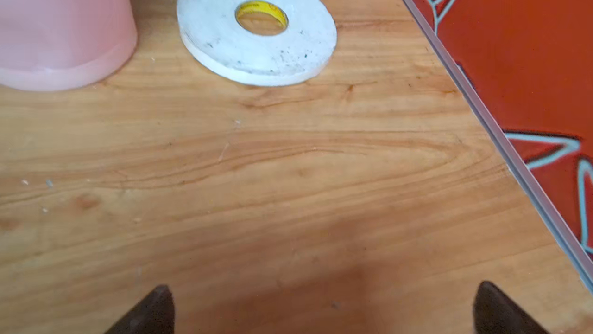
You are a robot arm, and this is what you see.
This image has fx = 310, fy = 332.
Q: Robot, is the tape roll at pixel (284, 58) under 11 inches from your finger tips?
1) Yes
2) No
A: 1
